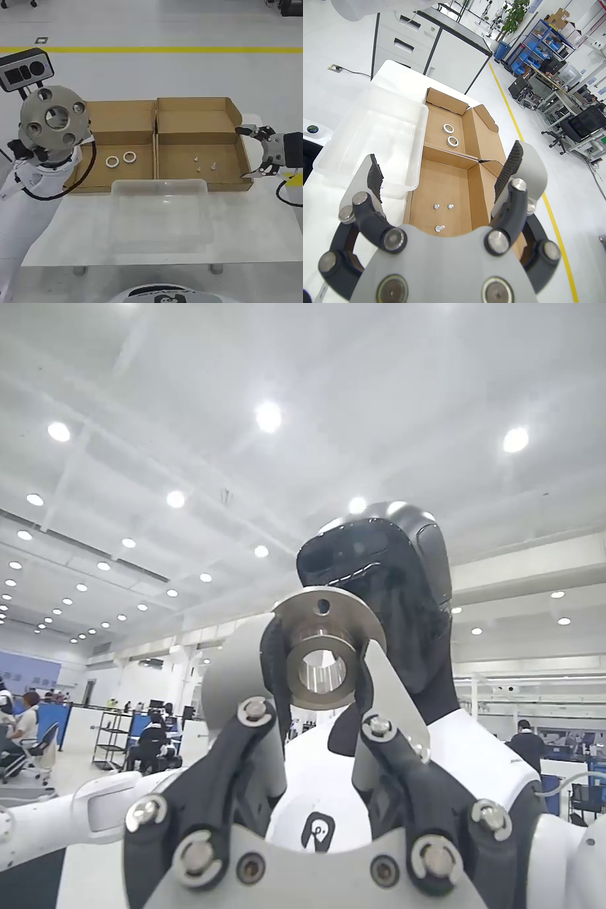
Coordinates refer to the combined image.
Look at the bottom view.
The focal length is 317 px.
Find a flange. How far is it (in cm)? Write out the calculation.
Location: (324, 627)
Edges: (317, 586), (347, 704)
Apparent size = √((347 − 317)² + (704 − 586)²) = 122 px
Real size ≈ 5.4 cm
Depth = focal length × real size / apparent size = 317 × 5.4 / 122 = 14.0 cm
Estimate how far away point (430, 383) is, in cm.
413.4
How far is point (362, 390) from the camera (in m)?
4.260
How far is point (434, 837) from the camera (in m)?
0.063
